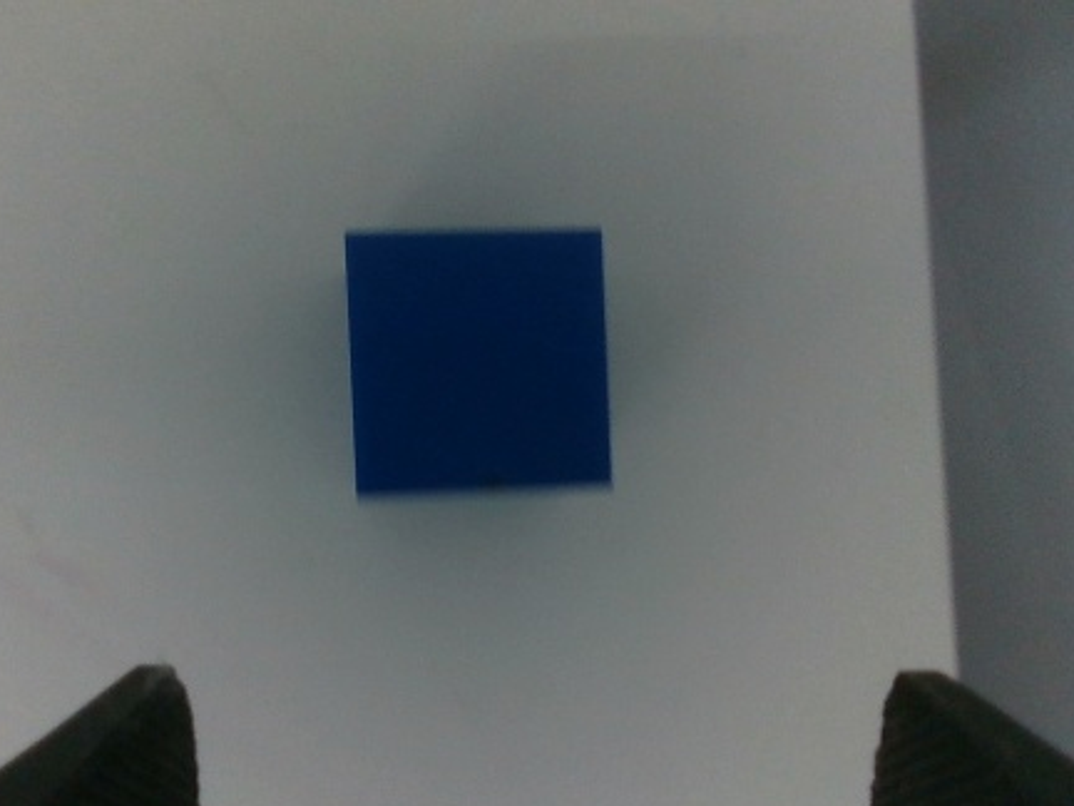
Teleop here, how wide is the blue cube @ (478, 361) so I can set the jaws, in m? A rough figure will do. Just the number.
=> 0.05
So how far away from us is the blue cube @ (478, 361) in this picture, in m? A rough figure will do. Just the number.
=> 0.22
